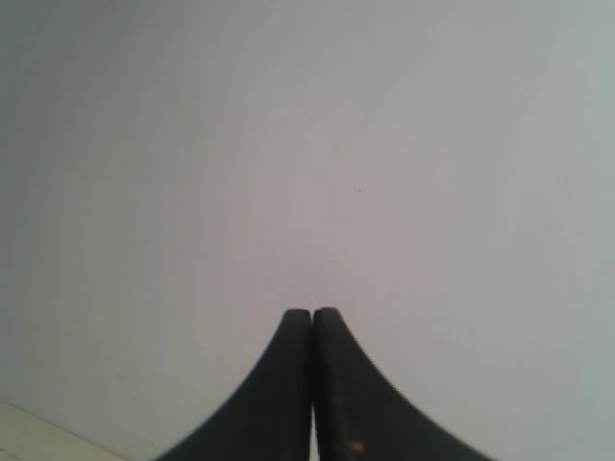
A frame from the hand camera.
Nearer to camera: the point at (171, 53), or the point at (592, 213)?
the point at (592, 213)
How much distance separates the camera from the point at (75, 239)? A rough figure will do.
787 mm
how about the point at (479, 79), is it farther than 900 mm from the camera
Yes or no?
no
